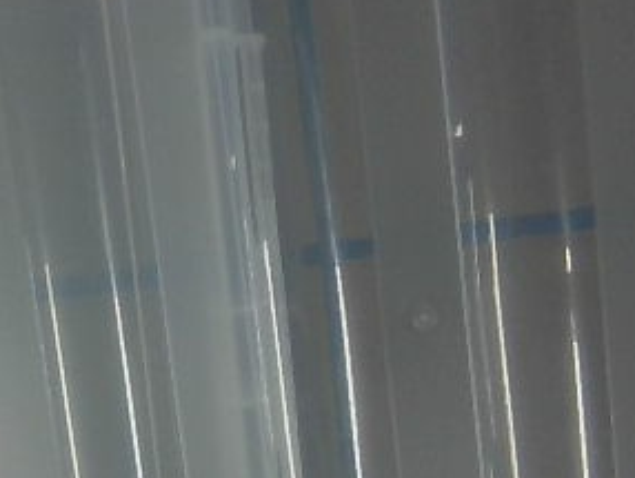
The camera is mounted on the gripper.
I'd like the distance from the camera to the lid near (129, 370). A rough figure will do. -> 40 centimetres
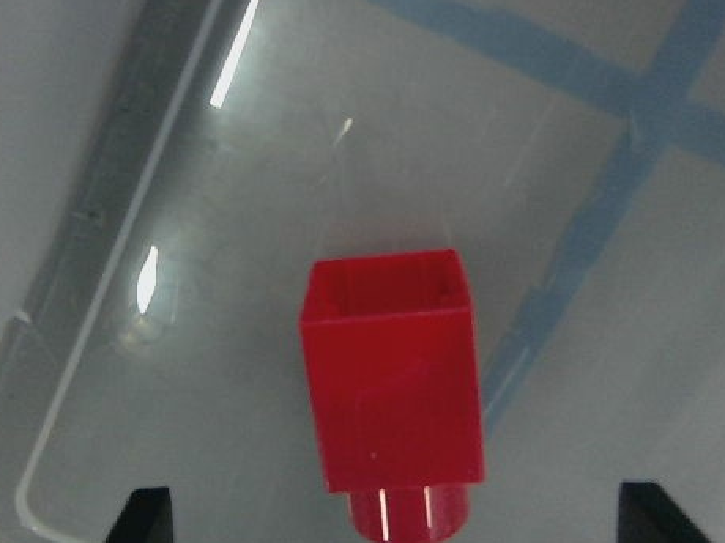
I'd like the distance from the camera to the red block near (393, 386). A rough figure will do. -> 13 centimetres
